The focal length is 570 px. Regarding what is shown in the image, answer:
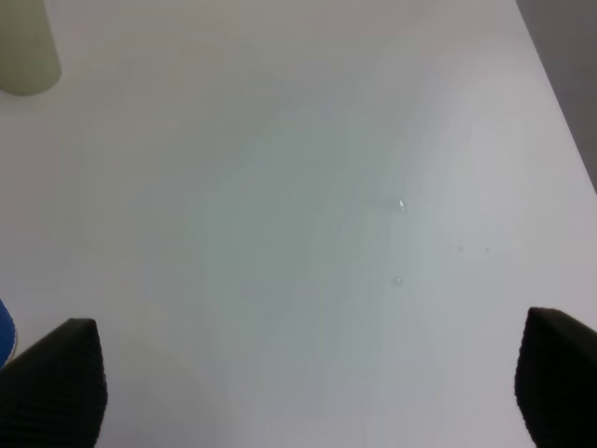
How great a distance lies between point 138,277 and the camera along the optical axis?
37.9 cm

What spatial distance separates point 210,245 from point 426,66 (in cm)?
29.2

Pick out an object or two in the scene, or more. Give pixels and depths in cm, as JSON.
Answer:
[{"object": "pale green cup", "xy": [27, 51], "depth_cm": 43.8}, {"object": "blue cup", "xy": [5, 337], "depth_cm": 32.5}]

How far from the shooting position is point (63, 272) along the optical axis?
14.76 inches

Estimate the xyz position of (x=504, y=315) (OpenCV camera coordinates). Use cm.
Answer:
(13.9, 6.2, 39.1)

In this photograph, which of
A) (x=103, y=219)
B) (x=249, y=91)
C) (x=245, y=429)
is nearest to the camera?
(x=245, y=429)

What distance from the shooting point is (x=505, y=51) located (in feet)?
1.90

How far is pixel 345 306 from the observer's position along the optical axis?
0.38 meters

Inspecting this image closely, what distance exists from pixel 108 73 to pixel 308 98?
0.17 metres

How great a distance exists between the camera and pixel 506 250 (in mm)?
425

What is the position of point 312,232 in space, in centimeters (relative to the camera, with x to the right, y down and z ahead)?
(0.8, 0.6, 41.6)

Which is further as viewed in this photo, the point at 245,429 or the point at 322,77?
the point at 322,77

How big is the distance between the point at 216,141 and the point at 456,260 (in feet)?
0.69

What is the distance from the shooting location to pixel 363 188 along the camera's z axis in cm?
44.8

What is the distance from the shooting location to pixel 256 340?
361mm

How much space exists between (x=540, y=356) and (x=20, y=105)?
457 mm

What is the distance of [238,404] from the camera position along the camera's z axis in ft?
1.10

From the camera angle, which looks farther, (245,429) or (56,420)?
(245,429)
